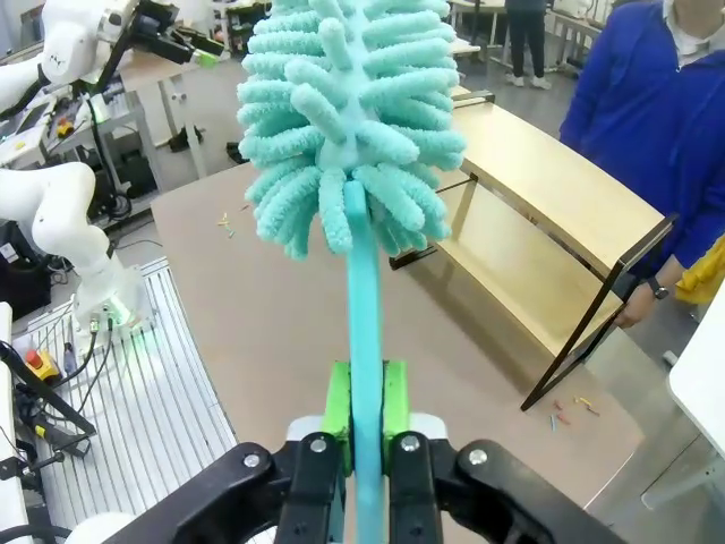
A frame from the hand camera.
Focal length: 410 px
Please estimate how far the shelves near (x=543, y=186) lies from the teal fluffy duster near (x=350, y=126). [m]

Close to 0.469 m.

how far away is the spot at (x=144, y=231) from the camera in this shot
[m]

It's about 2.235 m away.

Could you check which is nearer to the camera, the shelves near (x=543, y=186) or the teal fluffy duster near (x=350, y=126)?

The teal fluffy duster is nearer.

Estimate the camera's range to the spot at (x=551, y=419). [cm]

That's 63.0 cm.

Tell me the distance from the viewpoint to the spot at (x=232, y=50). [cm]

Depth: 452.2 cm.

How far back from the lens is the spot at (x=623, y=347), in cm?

It's 164.8 cm away.

